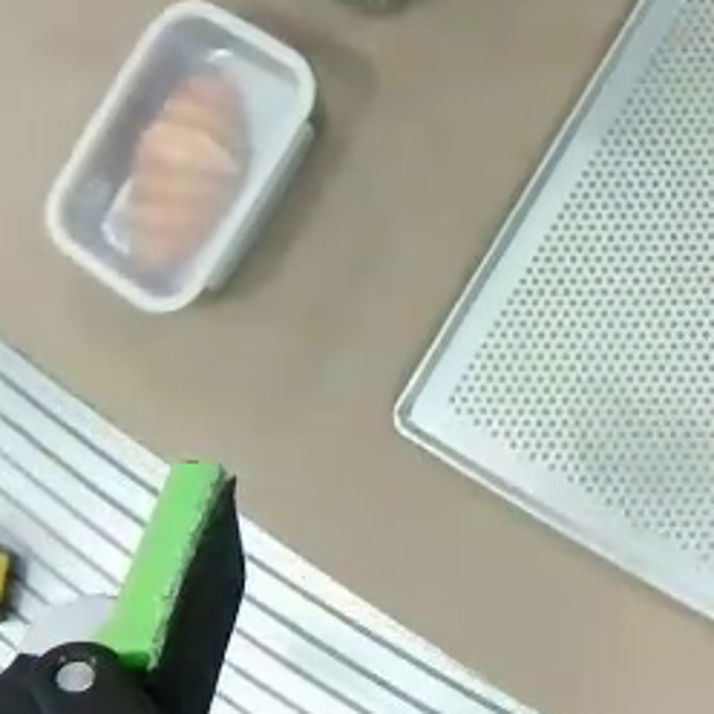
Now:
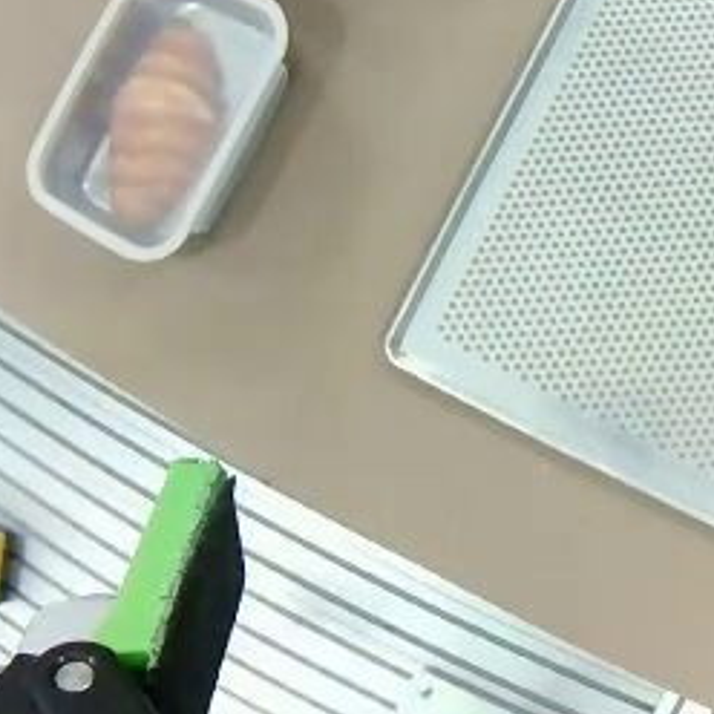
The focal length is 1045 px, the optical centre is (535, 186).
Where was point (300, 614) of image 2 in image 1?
[293, 661]
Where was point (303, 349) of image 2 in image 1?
[312, 410]
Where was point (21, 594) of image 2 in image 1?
[21, 615]
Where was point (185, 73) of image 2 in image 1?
[209, 122]
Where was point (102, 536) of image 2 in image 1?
[104, 568]
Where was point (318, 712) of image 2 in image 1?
out of view
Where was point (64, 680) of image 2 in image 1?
on the gripper
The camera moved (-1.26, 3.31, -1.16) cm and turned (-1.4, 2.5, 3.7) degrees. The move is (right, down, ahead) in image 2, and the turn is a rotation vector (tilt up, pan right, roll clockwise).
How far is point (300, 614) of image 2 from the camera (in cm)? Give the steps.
Same point in image 1: (293, 661)
Lens distortion: too large to triangulate
Depth ≈ 77.8 cm
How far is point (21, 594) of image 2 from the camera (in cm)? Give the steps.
Same point in image 1: (21, 615)
Lens distortion: too large to triangulate
Depth ≈ 79.5 cm
